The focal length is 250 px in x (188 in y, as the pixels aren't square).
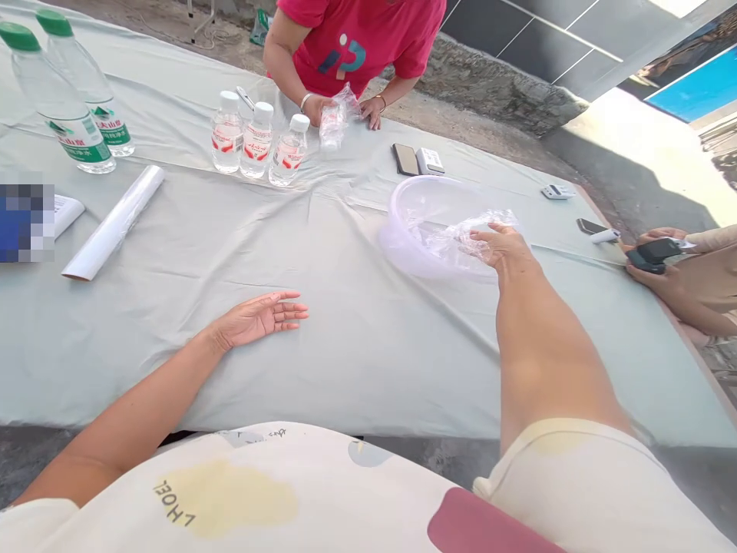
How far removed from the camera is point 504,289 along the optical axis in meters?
0.457

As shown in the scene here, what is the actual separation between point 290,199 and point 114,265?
379 millimetres

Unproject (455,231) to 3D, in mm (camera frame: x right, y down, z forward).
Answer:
(167, -124, 584)

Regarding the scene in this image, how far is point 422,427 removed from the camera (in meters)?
0.459

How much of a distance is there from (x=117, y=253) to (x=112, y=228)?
5.6 cm

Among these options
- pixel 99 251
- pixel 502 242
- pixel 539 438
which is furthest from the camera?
pixel 502 242

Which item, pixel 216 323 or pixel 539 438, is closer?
pixel 539 438

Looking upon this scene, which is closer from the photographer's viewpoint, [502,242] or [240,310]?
[240,310]

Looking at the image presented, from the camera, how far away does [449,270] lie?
648 millimetres

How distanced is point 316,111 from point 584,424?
2.840 ft

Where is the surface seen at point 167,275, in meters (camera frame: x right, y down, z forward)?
(-0.321, -0.001, 0.326)

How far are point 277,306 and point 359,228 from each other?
32.7 centimetres

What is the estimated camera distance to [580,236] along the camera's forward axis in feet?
3.902

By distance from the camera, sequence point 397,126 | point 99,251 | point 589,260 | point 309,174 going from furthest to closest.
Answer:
point 589,260 → point 397,126 → point 309,174 → point 99,251

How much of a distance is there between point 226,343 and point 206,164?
1.665ft

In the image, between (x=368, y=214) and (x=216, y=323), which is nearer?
(x=216, y=323)

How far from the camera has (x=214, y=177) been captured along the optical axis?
1.510 feet

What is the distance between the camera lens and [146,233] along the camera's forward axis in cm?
33.2

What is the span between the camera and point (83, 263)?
0.255 metres

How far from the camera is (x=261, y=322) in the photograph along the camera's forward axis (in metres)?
0.362

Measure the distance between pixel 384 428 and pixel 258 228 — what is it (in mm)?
507

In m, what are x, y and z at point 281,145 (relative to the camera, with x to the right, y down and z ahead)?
(-0.166, -0.332, 0.442)

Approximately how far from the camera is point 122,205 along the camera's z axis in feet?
1.022
